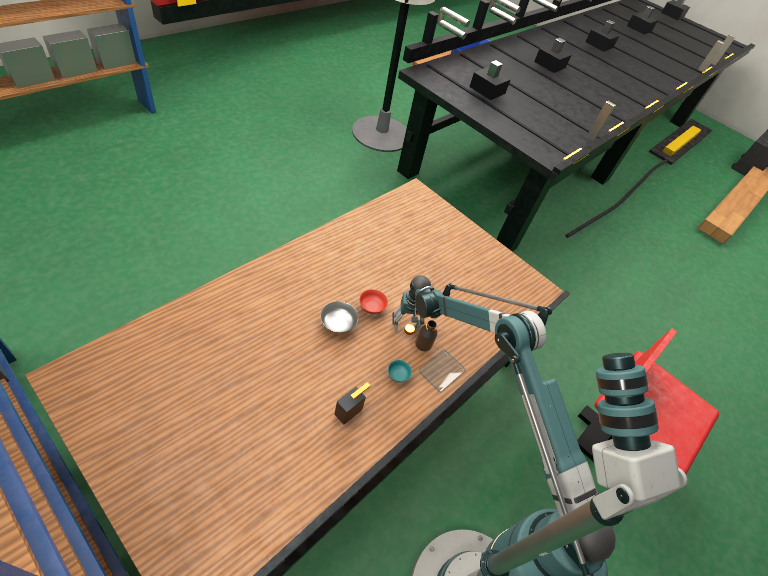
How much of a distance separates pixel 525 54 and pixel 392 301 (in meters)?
2.858

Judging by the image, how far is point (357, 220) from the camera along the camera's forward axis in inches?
103.70

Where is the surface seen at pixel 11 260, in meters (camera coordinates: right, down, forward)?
(-2.318, -0.171, 2.950)

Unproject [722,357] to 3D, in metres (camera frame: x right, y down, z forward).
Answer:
(2.433, 0.500, 3.408)

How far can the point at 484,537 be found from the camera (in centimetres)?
233.9

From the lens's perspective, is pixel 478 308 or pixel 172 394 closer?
pixel 478 308

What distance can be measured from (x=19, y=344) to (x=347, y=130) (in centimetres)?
304.5

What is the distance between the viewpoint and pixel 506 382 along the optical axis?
2978 millimetres

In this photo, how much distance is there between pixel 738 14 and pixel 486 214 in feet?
13.463

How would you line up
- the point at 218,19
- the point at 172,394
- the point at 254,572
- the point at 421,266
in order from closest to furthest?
the point at 254,572
the point at 172,394
the point at 421,266
the point at 218,19

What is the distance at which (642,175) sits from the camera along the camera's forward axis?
4781 mm

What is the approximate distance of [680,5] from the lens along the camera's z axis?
5.081m

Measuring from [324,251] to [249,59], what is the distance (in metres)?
3.514

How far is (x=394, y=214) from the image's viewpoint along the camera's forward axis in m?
2.715

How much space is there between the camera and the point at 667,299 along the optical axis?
369.5 centimetres

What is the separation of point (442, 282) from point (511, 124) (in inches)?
56.61

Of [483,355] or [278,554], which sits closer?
[278,554]

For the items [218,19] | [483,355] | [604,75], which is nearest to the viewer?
[483,355]

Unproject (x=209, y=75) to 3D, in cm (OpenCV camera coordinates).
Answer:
(-170.8, -208.0, 464.0)

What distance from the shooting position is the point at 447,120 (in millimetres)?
4037

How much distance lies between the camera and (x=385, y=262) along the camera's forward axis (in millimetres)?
2469

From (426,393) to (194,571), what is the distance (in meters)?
1.043

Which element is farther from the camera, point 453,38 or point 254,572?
point 453,38
